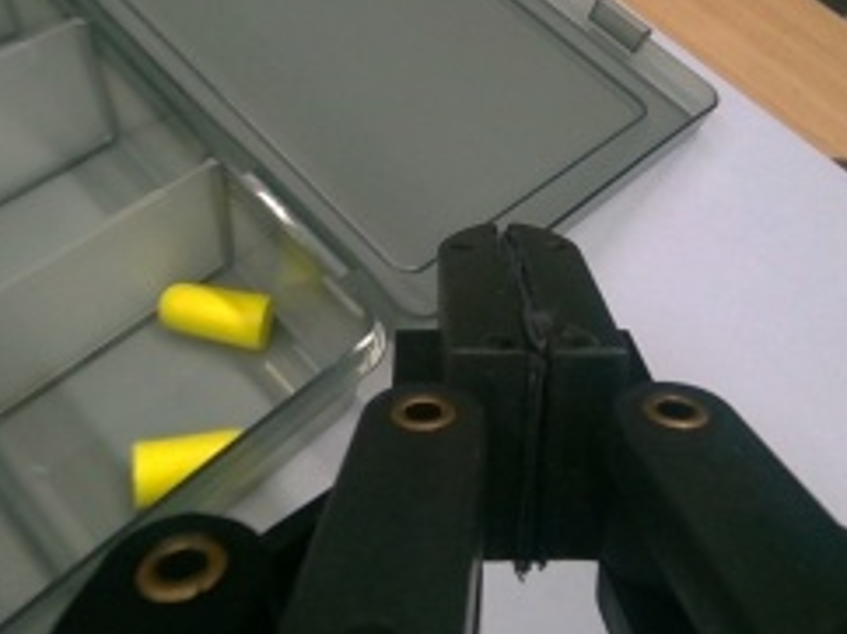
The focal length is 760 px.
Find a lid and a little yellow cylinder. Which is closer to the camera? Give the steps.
Lid: at (439, 92), depth ≈ 22.1 cm
Little yellow cylinder: at (222, 317), depth ≈ 16.5 cm
Depths: 16.5 < 22.1
Answer: little yellow cylinder
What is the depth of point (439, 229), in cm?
19.6
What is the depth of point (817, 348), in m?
0.201
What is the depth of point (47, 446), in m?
0.155
